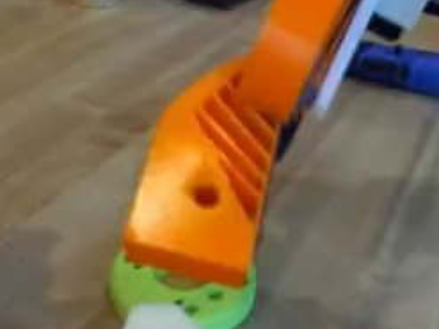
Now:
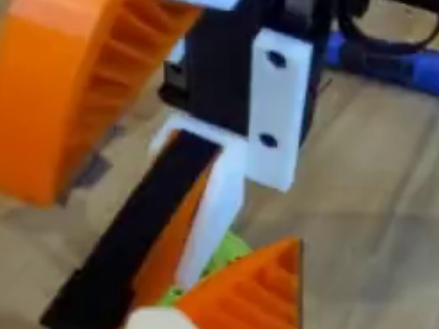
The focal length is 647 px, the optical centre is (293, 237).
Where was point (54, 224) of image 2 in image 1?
[57, 239]
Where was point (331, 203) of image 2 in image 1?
[330, 208]
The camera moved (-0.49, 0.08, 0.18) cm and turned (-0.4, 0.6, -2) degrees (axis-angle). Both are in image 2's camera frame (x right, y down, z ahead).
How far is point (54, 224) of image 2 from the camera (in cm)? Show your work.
In image 1: (57, 239)
Lens distortion: small
With the camera's turn undone = (57, 239) rotated by (0.4, -0.6, 2) degrees = (49, 226)
Disparity in x = 49 − 54 = -5 px, too small to triangulate
Depth ≈ 43.2 cm
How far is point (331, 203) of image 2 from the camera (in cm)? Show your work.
In image 1: (330, 208)
Lens distortion: small
With the camera's turn undone = (330, 208) rotated by (0.4, -0.6, 2) degrees = (324, 205)
Disparity in x = 324 − 331 = -7 px, too small to triangulate
Depth ≈ 50.7 cm
